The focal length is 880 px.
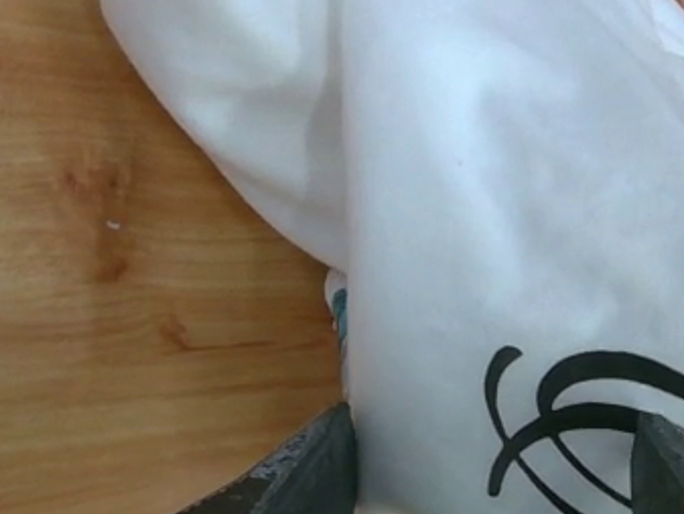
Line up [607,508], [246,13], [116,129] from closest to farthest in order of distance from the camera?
[607,508] < [246,13] < [116,129]

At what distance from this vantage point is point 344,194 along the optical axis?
170 mm

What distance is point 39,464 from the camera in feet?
0.613

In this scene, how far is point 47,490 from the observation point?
18.7 cm

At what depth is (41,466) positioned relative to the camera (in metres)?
0.187

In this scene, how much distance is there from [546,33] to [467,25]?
1.7 cm

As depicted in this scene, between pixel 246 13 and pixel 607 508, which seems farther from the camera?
pixel 246 13

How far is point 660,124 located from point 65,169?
12.0 centimetres

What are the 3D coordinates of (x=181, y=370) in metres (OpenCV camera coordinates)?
(-0.034, 0.025, 0.201)

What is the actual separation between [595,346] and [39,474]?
0.378 ft

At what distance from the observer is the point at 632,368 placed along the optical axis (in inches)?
5.53

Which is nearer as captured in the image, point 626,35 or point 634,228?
point 634,228

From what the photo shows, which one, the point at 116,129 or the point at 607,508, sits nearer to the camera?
the point at 607,508

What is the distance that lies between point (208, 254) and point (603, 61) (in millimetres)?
96

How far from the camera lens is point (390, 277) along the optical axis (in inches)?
5.81

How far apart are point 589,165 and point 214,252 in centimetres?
9.1

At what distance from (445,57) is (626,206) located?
42 mm

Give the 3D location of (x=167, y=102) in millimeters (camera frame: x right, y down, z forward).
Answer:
(-32, -29, 179)

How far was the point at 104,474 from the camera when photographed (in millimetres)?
192

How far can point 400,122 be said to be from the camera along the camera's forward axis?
155 millimetres

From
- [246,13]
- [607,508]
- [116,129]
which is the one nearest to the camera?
[607,508]

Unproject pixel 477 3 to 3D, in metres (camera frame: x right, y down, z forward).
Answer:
(0.026, -0.048, 0.169)

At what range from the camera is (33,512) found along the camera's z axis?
7.30 inches
